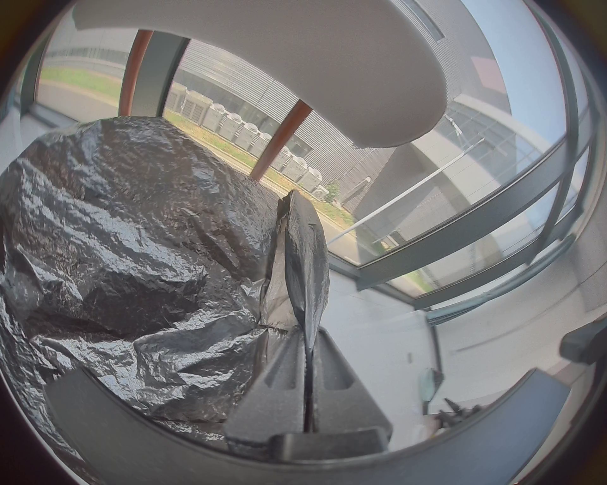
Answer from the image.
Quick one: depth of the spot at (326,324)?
Approximately 84.3 cm.
